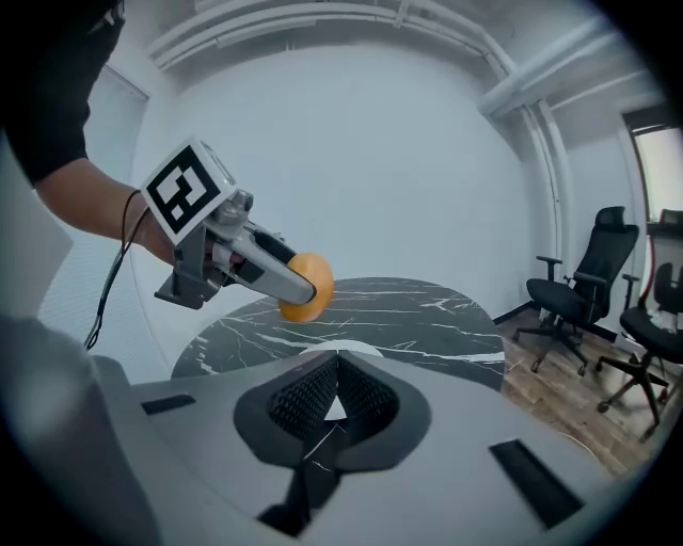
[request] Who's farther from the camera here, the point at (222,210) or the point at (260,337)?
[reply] point at (260,337)
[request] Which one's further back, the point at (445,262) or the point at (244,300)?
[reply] point at (445,262)
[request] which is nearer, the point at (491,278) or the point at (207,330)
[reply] point at (207,330)
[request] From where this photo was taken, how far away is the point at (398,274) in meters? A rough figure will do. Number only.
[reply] 1.00
